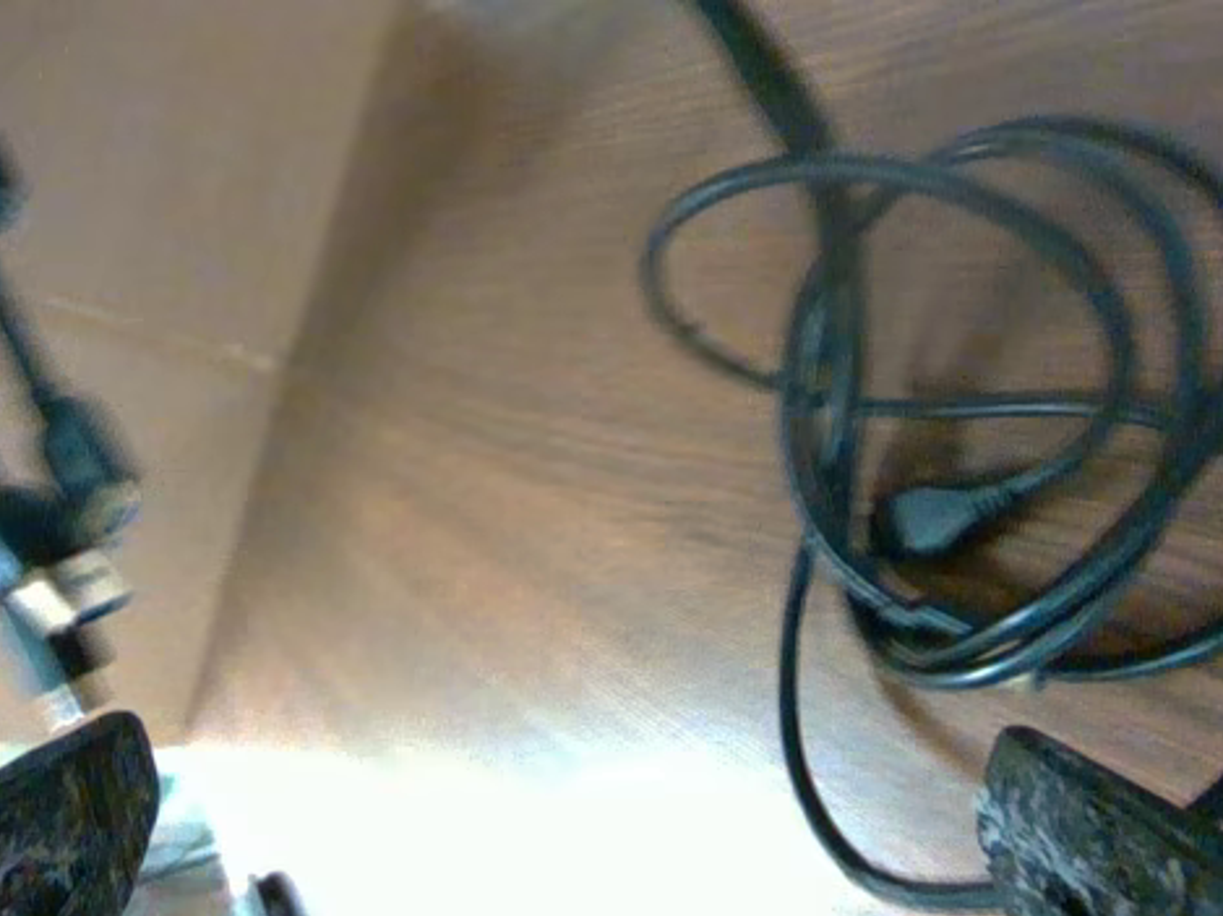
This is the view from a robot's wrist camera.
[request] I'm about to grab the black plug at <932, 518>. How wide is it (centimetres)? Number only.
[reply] 2.0
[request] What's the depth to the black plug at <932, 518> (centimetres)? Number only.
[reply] 23.4
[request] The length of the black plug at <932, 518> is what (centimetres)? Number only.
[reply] 3.5
